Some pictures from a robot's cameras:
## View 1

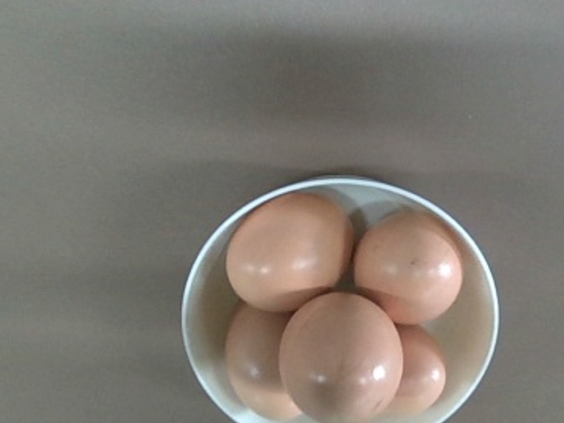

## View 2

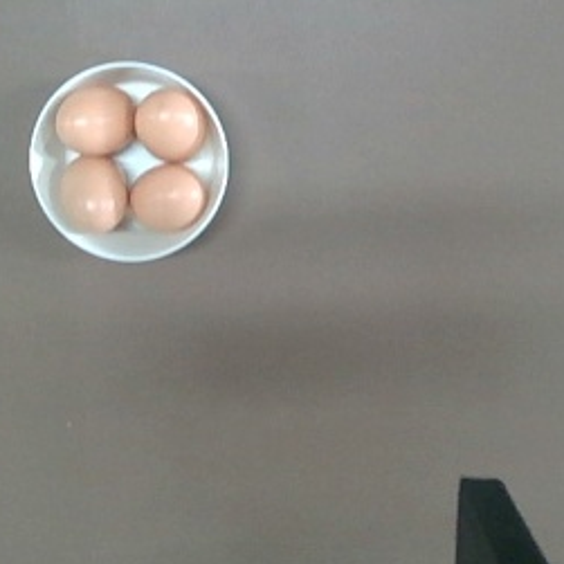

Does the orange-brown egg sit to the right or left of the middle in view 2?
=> left
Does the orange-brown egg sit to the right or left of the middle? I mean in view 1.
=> right
